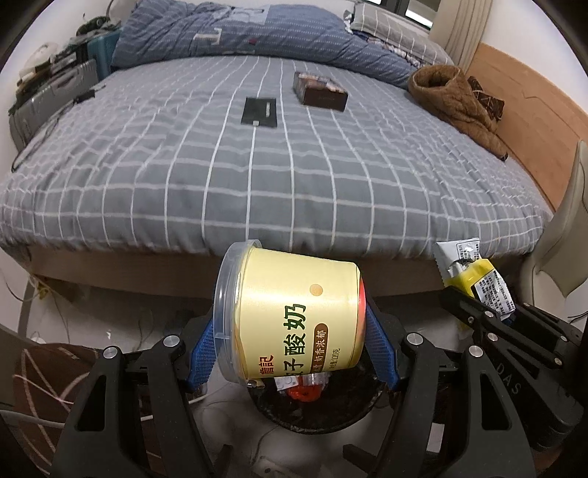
Taking 0.3 meters as the threshold, is the dark bin at (316, 416) beyond it from the camera?
Yes

What's the range from the camera to the grid-sheeted bed at (294, 177)? Answer in a sentence.
That's 0.255 meters.

Pixel (402, 159): how much farther than the yellow yogurt cup at (294, 316)? Tell me briefly.
Roughly 0.228 meters.

So how far is the grid-sheeted bed at (294, 177) from the dark bin at (316, 416)? Answer in a sentence.
The distance is about 0.453 meters.

pixel (240, 240) further than 0.2 meters from cam
Yes

I'd like to know the distance between the yellow yogurt cup at (294, 316) and pixel (368, 388). Tell me briefly.
0.424 meters

